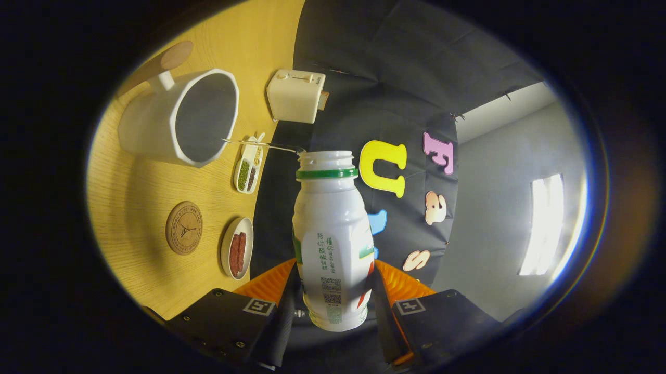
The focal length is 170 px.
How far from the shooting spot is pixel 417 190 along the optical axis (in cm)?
91.0

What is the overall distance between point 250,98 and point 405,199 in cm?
88.3

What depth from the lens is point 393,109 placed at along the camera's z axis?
0.886 meters

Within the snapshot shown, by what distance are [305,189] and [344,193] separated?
0.022m

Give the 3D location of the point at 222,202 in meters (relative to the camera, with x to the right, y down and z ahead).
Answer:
(-0.271, 0.024, 0.340)

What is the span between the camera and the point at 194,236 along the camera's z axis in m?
0.215

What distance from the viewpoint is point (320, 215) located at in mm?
87

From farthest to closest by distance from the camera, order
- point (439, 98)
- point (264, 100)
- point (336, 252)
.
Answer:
point (439, 98)
point (264, 100)
point (336, 252)

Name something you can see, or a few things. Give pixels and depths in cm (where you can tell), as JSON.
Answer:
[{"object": "bottle", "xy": [333, 244], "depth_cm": 8.6}, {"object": "narrow tray", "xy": [248, 168], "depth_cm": 45.3}, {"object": "small dish", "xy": [237, 248], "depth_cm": 38.3}, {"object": "bench", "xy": [135, 217]}, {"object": "round coaster", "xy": [183, 228]}, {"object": "white cup", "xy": [179, 117]}]

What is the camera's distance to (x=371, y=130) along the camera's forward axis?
862 millimetres

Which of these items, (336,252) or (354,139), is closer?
(336,252)

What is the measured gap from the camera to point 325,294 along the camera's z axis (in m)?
0.094

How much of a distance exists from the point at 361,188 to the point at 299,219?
761 mm

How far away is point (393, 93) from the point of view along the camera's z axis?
0.867 m

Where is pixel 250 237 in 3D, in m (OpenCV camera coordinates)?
(-0.284, 0.168, 0.496)

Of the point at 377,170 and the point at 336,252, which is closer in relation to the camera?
the point at 336,252

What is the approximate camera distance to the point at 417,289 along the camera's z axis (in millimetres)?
80

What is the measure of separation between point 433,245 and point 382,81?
1222mm
